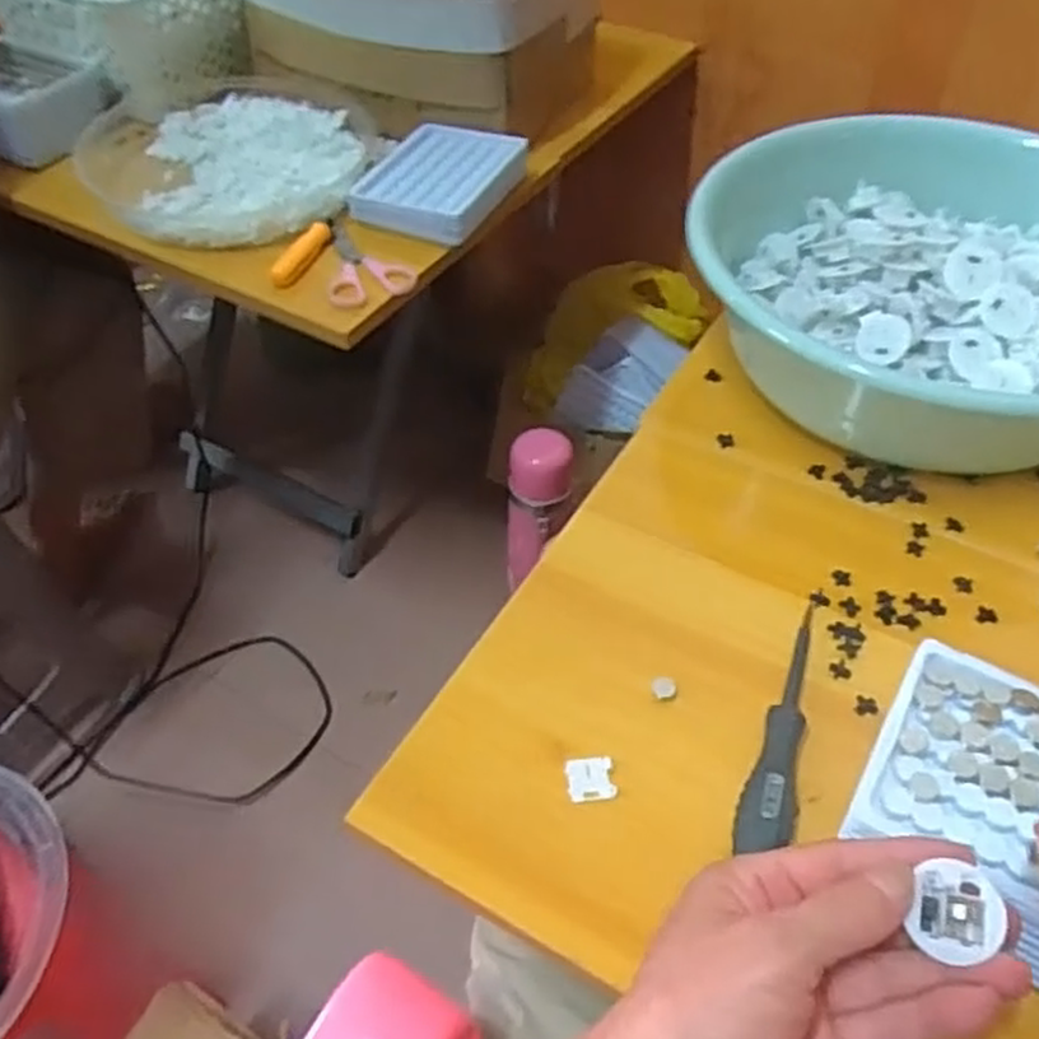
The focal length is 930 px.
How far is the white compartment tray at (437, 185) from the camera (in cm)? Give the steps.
Edges: (354, 185), (516, 185)
Actual span ≈ 13.0 cm
Apparent span = 516 - 354 = 162 px
Distance from the camera = focal length · actual span / apparent span = 930 · 13.0 / 162 = 74.6 cm
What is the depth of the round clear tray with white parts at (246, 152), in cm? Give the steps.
Edges: (87, 188), (374, 126)
Actual span ≈ 24.5 cm
Apparent span = √((374 - 87)² + (188 - 126)²) = 294 px
Distance from the camera = focal length · actual span / apparent span = 930 · 24.5 / 294 = 77.5 cm
